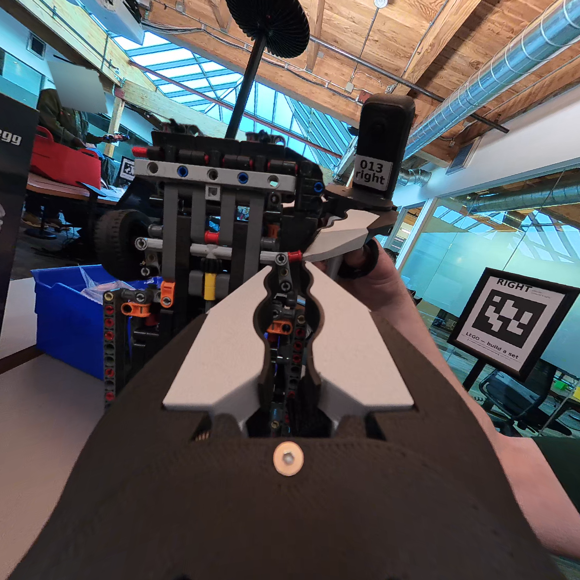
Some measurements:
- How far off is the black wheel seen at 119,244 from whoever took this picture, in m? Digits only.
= 0.13
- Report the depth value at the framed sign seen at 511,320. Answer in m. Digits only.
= 0.80
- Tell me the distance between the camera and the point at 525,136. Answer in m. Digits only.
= 2.49
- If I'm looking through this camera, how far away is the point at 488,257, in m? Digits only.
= 2.42
